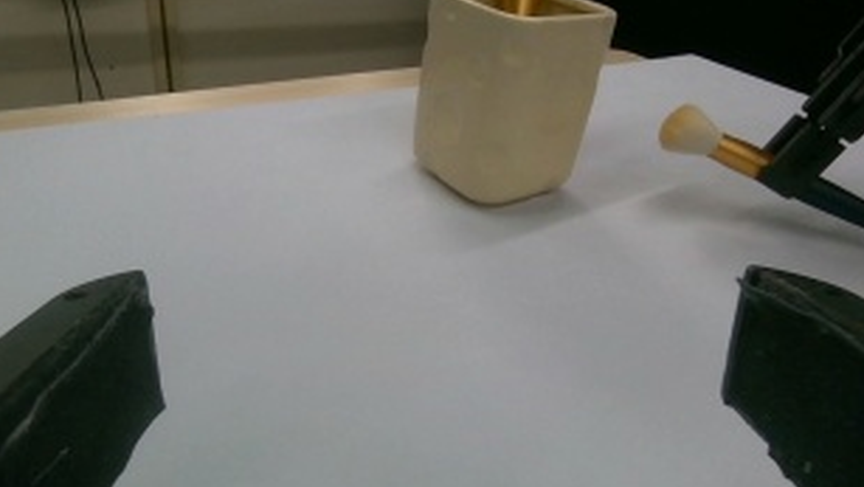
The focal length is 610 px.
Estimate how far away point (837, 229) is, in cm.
37.6
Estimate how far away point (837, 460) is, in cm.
7.2
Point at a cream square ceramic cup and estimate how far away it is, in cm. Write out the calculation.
Location: (510, 66)
Opposite edges: (495, 205), (521, 18)
Apparent size = sqrt((521 - 495)^2 + (205 - 18)^2) = 189 px
Real size: about 10.1 cm
Distance from the camera = focal length * real size / apparent size = 610 * 10.1 / 189 = 32.6 cm
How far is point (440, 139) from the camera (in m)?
0.36
